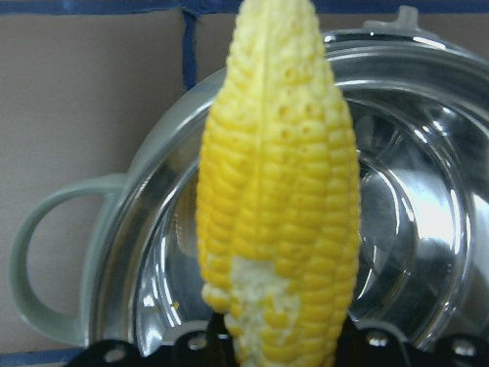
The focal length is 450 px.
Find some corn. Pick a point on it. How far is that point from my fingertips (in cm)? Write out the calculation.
Where the fingertips would meet: pixel (272, 302), depth ≈ 16.0 cm
Corn: pixel (279, 208), depth ≈ 10.2 cm
Ahead = object depth - fingertip depth = 10.2 - 16.0 = -5.8 cm
Right of the fingertips ≈ -0.3 cm
Down from the fingertips ≈ -4.2 cm
Distance = √(ahead² + right² + down²) = √((-5.8)² + (-0.3)² + (-4.2)²) = 7.2 cm
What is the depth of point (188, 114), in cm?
16.5
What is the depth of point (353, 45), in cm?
16.5
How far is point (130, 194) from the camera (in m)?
0.165
